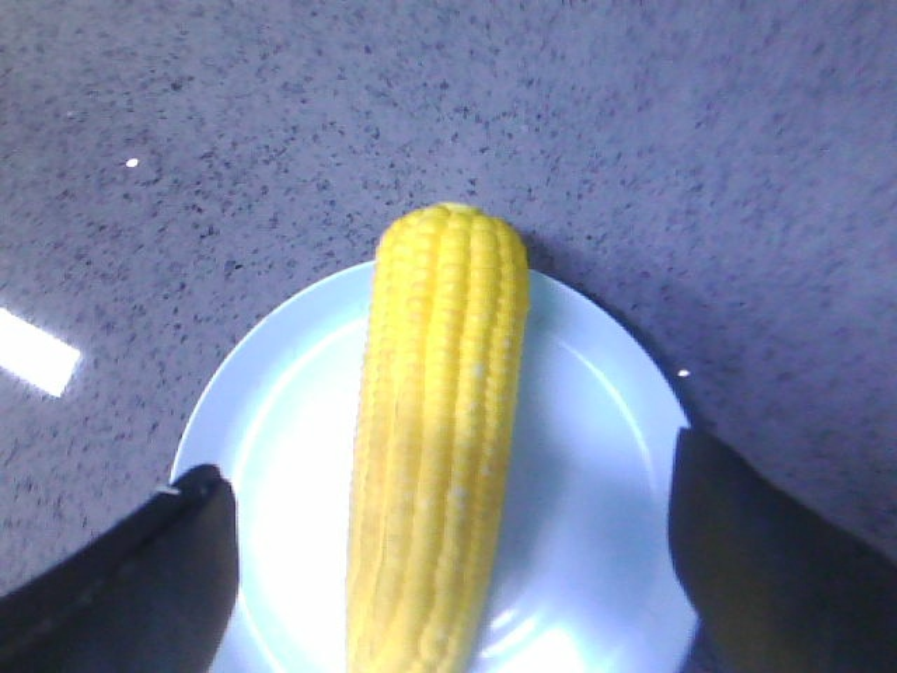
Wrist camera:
Is the plate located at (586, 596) less than 6.5 centimeters away from the gripper tips or not?
A: Yes
B: No
B
By how much, and which way, is the corn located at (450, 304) off to the side of the gripper (centimeters)?
0.2 centimeters to the left
How far must I push the gripper forward so the fingertips line up with the corn?
A: 16.5 centimeters
B: 32.2 centimeters
C: 8.5 centimeters
D: 4.4 centimeters
C
Determine the vertical component, in the gripper camera image, of the corn's offset from the gripper's pointing line. I need it in centimeters.
0.7 centimeters up
